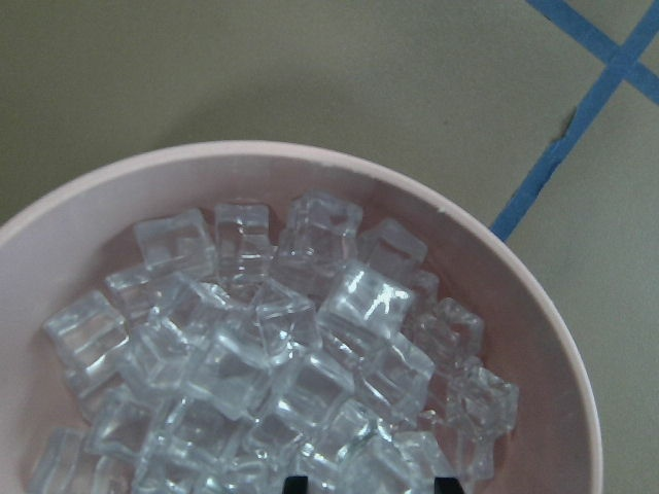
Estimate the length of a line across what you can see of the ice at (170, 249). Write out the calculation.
Actual size ≈ 2.4 cm
Edges: (143, 257), (210, 240)
Size in pixels = √((210 − 143)² + (257 − 240)²) = 69 px
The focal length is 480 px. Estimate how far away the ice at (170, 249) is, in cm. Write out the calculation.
Distance from the camera = focal length × actual size / size in pixels = 480 × 2.4 / 69 = 16.7 cm
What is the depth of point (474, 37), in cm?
21.5
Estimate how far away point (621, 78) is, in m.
0.220
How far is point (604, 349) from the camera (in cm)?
23.7
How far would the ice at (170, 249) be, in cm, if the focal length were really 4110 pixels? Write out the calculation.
Distance from the camera = focal length × actual size / size in pixels = 4110 × 2.4 / 69 = 143.0 cm
